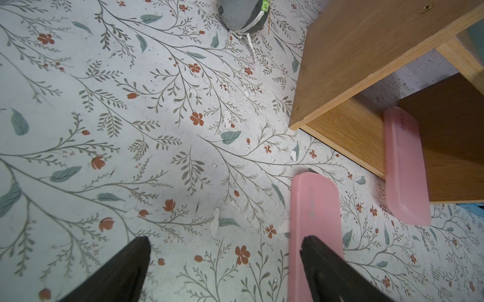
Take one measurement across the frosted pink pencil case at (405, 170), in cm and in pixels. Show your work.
Real size ≈ 21.0 cm
Edges: (401, 108), (409, 224)
Size in the image = √((409 − 401)² + (224 − 108)²) = 116 px
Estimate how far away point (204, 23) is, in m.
0.271
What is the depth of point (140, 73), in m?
0.209
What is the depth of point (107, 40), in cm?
20.6
